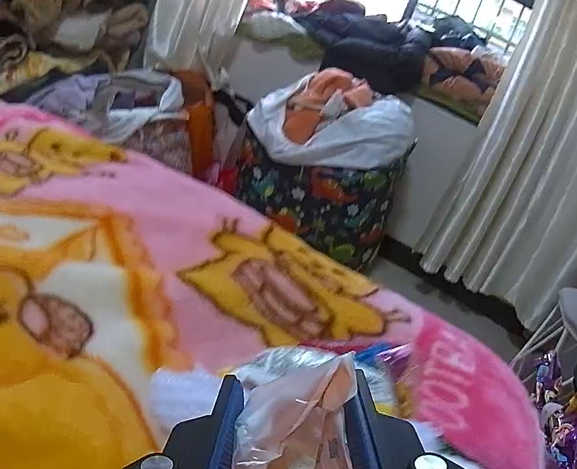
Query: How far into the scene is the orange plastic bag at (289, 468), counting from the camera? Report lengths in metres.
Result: 0.09 m.
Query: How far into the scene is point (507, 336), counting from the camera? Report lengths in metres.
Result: 1.40 m.
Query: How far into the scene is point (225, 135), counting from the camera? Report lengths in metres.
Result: 1.64 m.
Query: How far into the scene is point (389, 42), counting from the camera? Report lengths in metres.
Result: 1.38 m.
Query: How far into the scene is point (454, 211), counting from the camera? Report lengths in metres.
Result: 1.30 m.
